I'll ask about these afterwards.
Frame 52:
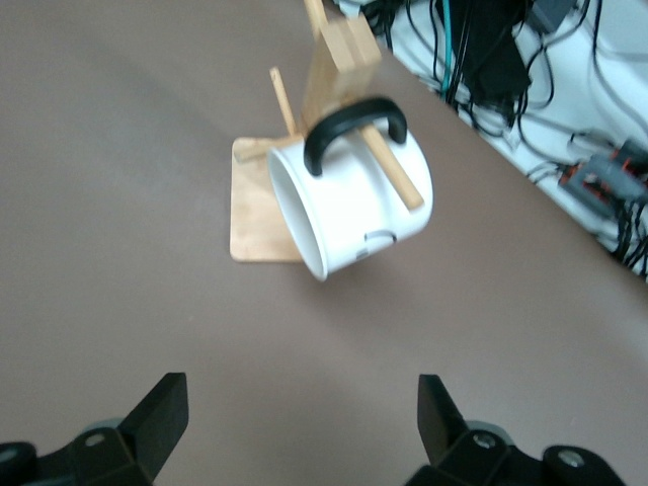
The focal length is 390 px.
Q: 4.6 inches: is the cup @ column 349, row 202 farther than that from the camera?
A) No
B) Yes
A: B
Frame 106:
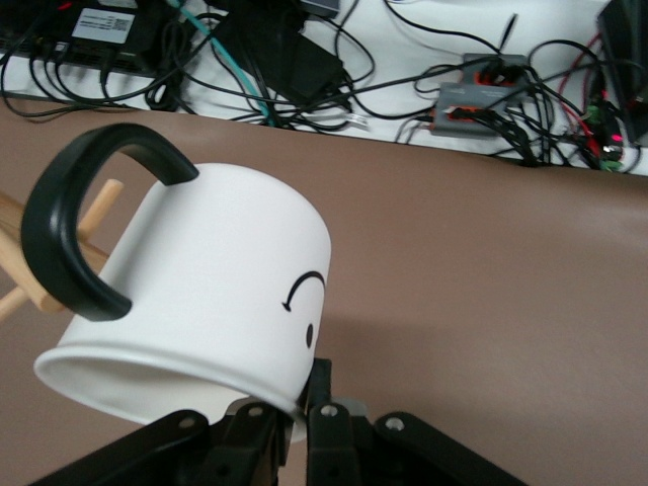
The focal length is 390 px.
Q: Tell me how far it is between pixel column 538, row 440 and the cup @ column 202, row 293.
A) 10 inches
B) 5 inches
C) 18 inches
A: C
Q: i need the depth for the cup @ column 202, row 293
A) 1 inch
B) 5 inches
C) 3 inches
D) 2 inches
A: B
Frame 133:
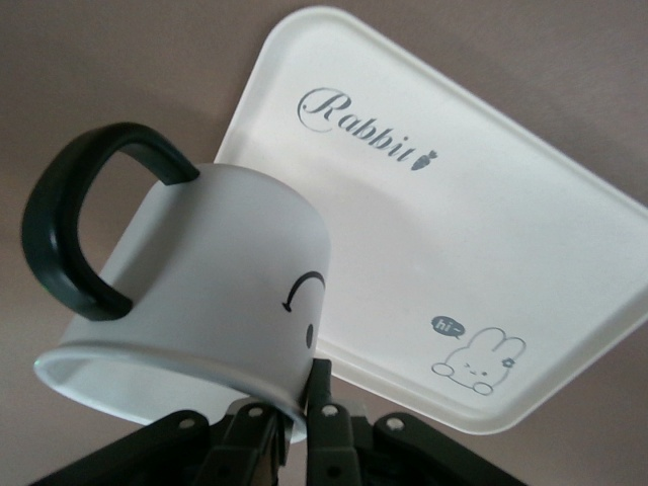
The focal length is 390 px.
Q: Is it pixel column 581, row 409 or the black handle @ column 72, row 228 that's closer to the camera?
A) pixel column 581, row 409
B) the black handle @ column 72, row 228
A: B
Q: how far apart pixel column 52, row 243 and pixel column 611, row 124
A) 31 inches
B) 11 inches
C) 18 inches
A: B
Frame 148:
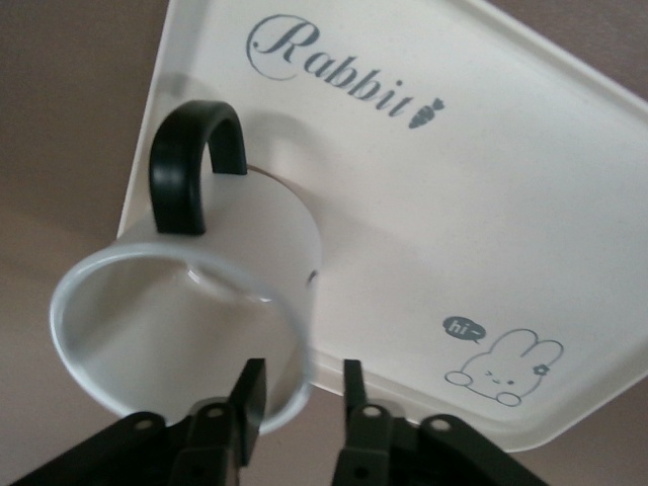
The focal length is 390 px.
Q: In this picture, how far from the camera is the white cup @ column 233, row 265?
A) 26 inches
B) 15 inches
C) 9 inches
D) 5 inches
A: D
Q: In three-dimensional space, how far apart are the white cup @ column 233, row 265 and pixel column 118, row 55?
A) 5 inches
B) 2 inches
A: A
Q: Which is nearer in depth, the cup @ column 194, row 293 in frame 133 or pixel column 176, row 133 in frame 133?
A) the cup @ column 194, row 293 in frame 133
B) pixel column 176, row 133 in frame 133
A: A
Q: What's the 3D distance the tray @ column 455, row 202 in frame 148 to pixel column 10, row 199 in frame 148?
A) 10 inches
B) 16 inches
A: A
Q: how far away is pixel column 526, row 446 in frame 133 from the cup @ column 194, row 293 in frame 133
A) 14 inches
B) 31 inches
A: A
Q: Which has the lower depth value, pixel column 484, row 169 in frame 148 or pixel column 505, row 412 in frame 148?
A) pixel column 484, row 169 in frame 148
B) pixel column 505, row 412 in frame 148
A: A
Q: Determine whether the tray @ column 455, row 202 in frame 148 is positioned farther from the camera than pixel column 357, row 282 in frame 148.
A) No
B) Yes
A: A
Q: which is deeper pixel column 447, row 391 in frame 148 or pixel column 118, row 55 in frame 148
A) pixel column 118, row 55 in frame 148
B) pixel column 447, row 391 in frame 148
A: B
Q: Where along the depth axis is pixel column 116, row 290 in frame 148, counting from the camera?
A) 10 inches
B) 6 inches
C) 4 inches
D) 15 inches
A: B
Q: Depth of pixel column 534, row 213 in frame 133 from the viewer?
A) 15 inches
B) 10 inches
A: B
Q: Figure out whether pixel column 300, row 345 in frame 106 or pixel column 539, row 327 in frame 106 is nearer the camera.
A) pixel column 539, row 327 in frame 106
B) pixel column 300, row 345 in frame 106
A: B
